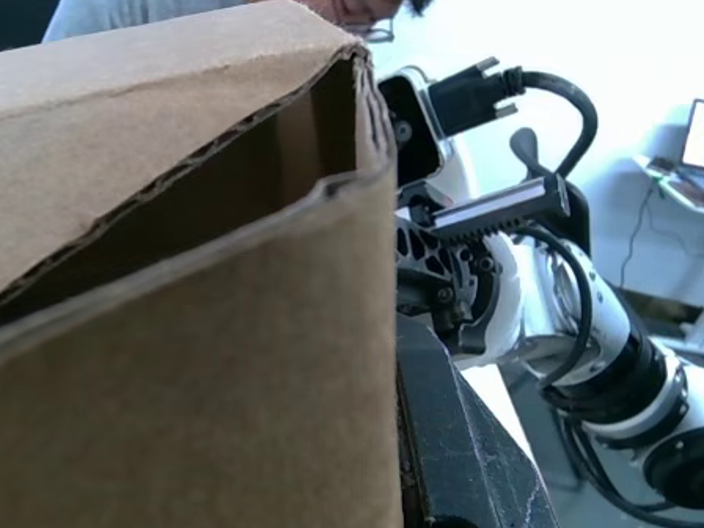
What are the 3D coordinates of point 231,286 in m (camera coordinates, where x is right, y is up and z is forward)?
(-0.014, -0.003, 0.069)

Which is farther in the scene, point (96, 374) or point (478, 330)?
point (478, 330)

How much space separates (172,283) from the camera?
0.067 meters

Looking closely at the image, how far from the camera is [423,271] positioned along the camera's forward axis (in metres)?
0.220

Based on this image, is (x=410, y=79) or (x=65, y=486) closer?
(x=65, y=486)

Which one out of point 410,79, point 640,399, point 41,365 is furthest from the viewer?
point 640,399

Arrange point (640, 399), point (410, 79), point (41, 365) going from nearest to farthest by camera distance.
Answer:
point (41, 365)
point (410, 79)
point (640, 399)

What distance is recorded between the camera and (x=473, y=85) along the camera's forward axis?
238 millimetres

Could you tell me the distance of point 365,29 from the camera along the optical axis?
0.890 metres

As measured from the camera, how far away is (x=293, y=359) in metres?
0.074

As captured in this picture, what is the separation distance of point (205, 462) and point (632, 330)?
326 millimetres

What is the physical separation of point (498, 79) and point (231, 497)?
0.657 ft

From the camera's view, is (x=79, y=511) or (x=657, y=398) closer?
(x=79, y=511)

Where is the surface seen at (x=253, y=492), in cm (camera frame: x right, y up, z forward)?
(-1.3, -2.9, 7.7)

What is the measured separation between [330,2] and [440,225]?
0.731 m

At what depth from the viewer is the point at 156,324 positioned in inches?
2.66

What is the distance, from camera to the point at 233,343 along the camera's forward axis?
7.1 cm

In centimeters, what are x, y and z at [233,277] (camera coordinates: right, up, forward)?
(-1.3, -0.2, 6.9)

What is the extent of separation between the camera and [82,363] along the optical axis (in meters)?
0.066

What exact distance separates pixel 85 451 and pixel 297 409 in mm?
26

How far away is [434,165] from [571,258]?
12.6 cm

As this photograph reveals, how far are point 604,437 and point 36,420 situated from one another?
37.2 centimetres

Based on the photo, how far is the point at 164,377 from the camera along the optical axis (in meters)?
0.070
